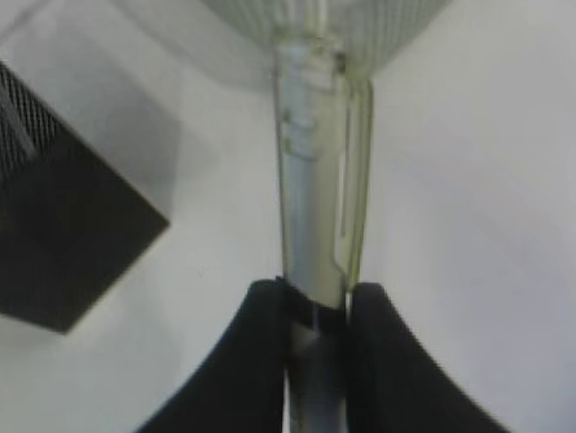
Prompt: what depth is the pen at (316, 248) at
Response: It's about 4.1in away.

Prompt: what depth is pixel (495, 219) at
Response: It's about 11.8in away.

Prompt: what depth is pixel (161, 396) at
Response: It's about 11.8in away.

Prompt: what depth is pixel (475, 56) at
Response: It's about 12.9in away.

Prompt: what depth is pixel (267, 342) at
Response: It's about 3.8in away.

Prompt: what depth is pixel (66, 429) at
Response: It's about 11.9in away.

